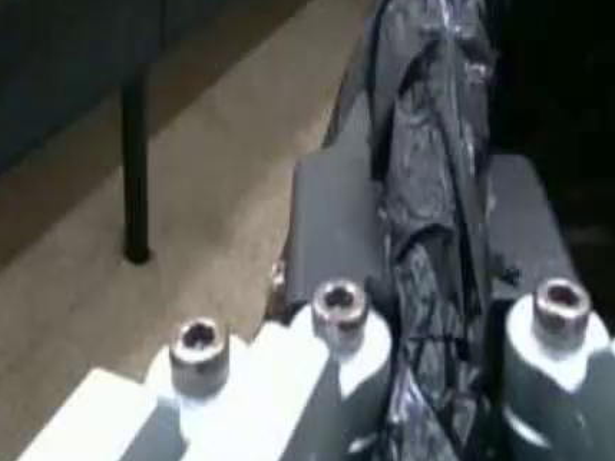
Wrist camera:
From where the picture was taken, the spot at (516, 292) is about 9.8 cm away.
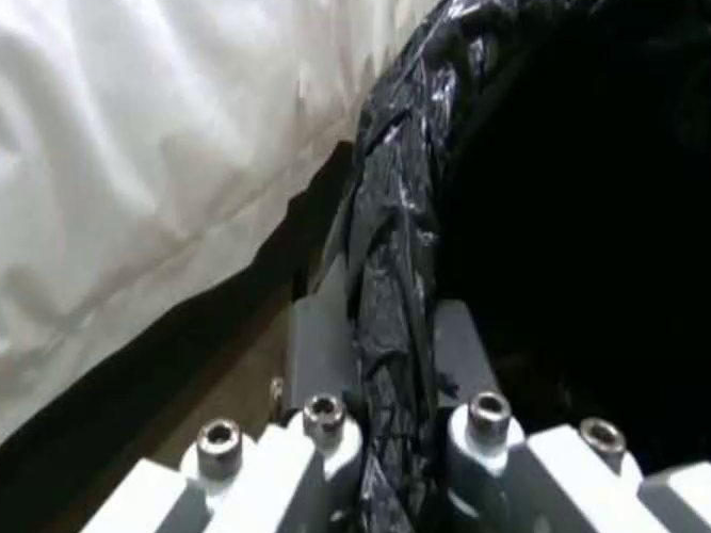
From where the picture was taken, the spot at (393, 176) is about 11.4 cm away.
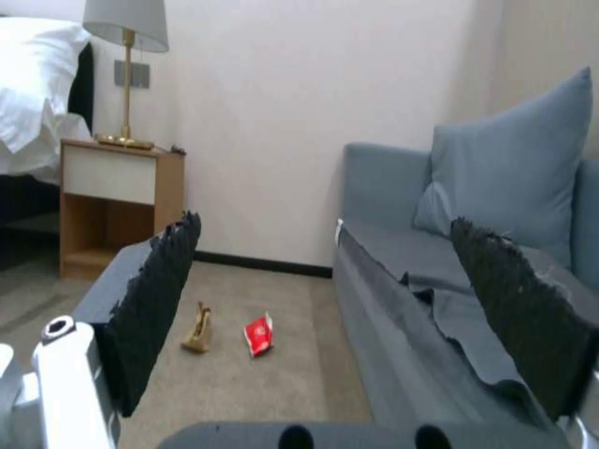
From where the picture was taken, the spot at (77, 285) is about 120.5 cm away.
